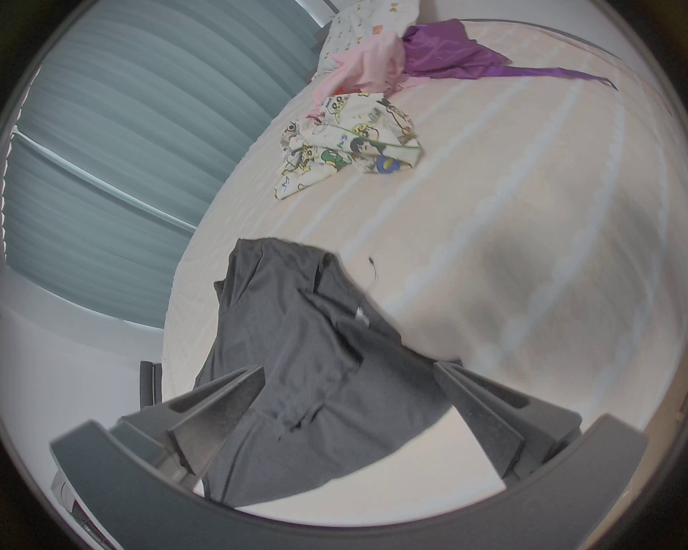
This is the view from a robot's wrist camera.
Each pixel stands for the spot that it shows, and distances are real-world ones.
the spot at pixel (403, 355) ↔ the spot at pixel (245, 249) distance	0.312 m
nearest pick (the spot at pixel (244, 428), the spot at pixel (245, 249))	the spot at pixel (244, 428)
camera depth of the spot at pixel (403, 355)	0.122 m
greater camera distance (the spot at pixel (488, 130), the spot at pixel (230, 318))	the spot at pixel (230, 318)
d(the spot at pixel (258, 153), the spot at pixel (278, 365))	0.798 m
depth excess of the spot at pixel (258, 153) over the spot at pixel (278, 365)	0.454 m
